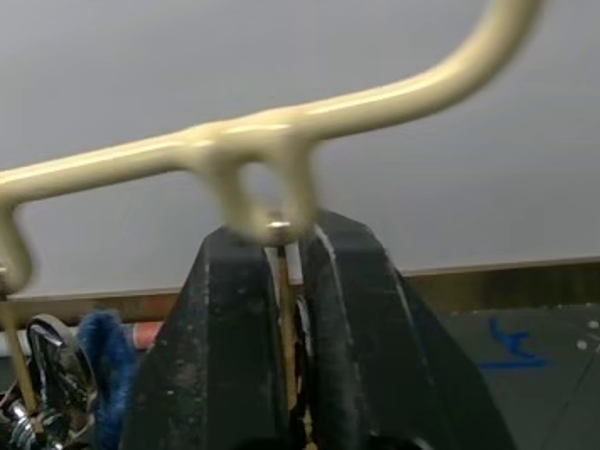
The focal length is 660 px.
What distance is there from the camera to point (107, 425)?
10.1cm

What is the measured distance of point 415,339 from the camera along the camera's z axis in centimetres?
7.2

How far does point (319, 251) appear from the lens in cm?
8.3

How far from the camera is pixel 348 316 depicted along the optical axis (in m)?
0.07

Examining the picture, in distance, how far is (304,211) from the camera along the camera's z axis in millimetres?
85

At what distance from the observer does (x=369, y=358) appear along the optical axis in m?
0.07

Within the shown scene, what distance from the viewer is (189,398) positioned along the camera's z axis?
0.210ft

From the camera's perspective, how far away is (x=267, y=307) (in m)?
0.07

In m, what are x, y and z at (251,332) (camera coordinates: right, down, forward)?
(-0.005, 0.011, 0.070)

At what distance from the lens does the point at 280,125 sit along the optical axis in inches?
3.24
